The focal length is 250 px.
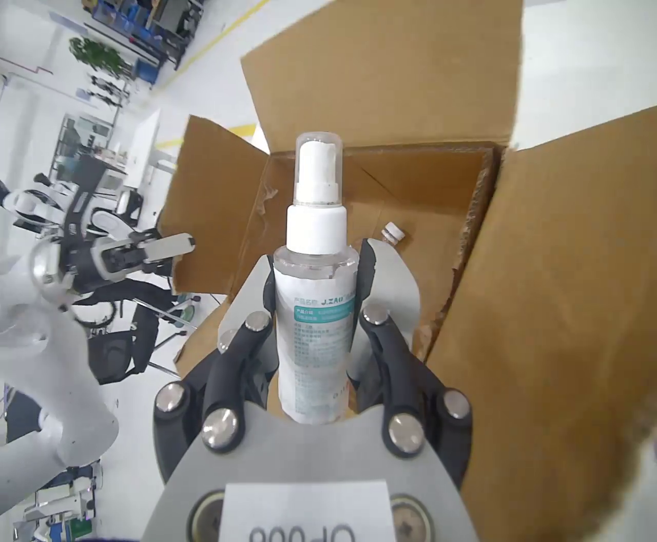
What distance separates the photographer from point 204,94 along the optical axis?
279.8 cm

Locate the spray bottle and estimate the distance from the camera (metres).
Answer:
(313, 329), 0.103 metres

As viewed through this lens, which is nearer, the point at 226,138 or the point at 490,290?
the point at 490,290

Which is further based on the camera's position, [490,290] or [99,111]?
[99,111]

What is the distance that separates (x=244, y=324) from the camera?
86 millimetres

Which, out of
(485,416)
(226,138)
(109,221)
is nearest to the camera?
(485,416)

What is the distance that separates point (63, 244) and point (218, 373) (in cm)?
32.8

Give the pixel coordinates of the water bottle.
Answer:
(392, 231)

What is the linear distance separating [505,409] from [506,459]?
0.078ft

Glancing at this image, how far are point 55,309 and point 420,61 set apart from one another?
1.397ft

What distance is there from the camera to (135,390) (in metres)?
2.87

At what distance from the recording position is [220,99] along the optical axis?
246.1 centimetres

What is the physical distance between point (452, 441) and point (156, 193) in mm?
4003

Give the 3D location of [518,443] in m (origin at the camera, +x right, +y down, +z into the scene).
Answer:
(0.101, 0.091, 0.114)

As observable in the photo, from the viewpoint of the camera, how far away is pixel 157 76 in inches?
173.85

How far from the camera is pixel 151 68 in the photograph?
4.28 meters

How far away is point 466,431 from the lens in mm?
63

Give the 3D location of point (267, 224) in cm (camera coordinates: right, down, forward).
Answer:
(-7.7, -5.6, 36.5)

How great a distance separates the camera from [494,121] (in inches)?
5.64
